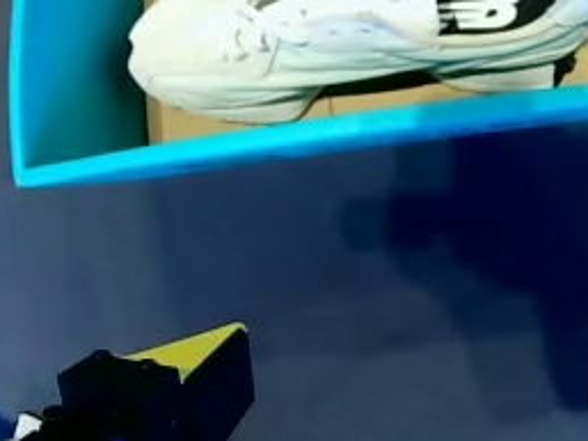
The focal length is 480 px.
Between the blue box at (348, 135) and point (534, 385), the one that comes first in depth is the blue box at (348, 135).
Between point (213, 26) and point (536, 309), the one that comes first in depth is point (213, 26).
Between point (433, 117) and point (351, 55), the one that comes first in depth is point (433, 117).
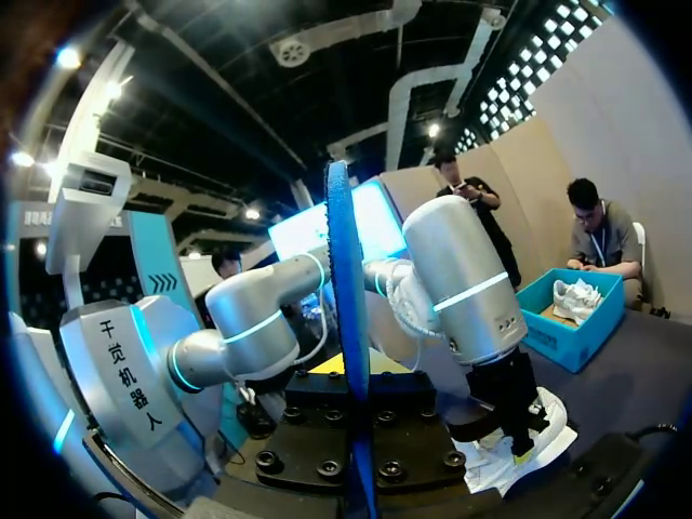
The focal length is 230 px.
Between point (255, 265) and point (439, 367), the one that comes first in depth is point (439, 367).
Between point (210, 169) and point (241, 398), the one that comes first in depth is point (241, 398).
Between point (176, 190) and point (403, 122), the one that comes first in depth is point (176, 190).
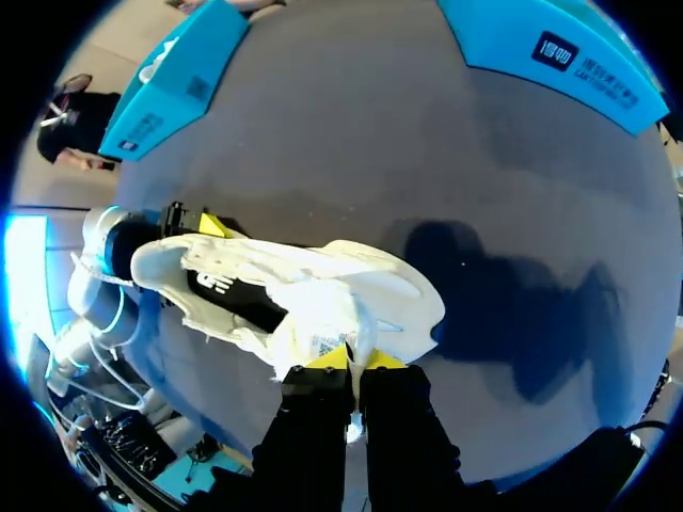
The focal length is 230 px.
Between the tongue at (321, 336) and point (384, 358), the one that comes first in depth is point (384, 358).
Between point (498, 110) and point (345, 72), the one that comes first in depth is point (498, 110).
